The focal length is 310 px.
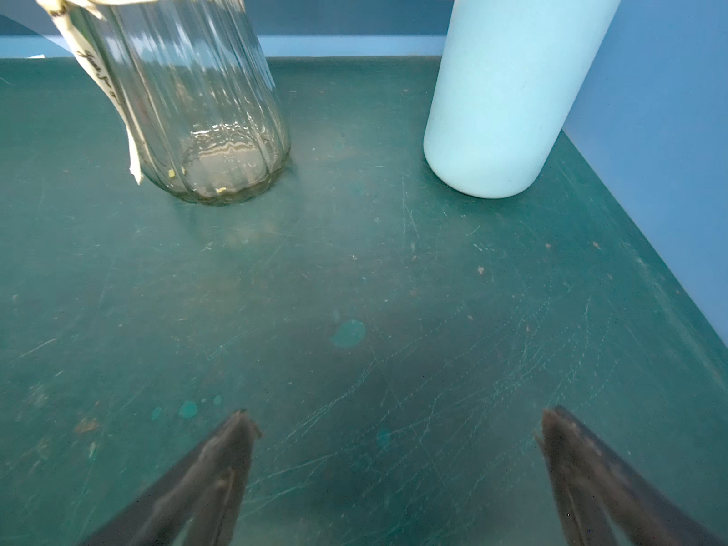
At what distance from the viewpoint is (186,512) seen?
0.247 feet

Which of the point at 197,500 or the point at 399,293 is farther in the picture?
the point at 399,293

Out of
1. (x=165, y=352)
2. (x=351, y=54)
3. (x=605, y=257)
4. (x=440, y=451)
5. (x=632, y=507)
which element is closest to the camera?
(x=632, y=507)

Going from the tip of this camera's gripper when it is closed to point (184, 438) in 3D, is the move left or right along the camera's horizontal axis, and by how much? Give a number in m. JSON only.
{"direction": "left", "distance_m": 0.101}

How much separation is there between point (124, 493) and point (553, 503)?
0.20 meters

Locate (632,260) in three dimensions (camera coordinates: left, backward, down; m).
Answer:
(-0.208, -0.218, -0.009)

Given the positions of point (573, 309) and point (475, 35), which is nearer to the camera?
point (475, 35)

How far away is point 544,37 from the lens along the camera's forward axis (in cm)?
15.2

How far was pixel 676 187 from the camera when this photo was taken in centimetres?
21.8

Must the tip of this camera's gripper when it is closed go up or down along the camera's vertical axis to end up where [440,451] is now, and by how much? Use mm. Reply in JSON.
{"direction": "down", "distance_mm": 38}

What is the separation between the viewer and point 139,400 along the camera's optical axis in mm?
172

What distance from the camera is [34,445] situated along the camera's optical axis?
16.2cm

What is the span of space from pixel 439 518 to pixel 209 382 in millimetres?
132

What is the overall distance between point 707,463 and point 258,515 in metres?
0.23

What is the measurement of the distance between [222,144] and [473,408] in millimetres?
212

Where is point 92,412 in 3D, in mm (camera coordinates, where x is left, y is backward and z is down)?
(134, -169, 64)

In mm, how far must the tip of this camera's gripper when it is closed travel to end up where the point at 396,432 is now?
73

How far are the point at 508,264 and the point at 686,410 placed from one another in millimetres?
125

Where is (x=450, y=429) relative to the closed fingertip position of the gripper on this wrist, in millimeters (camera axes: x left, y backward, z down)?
(-33, -66, 30)

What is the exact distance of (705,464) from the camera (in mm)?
151

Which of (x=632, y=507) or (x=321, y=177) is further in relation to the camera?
(x=321, y=177)

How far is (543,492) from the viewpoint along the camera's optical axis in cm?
14.7

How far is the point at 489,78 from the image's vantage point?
0.586 ft

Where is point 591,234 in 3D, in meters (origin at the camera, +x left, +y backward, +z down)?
(-0.185, -0.230, -0.029)

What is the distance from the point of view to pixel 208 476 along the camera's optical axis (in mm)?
83

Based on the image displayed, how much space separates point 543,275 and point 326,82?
0.958ft

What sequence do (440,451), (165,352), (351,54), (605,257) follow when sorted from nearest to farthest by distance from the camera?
(440,451) < (165,352) < (605,257) < (351,54)
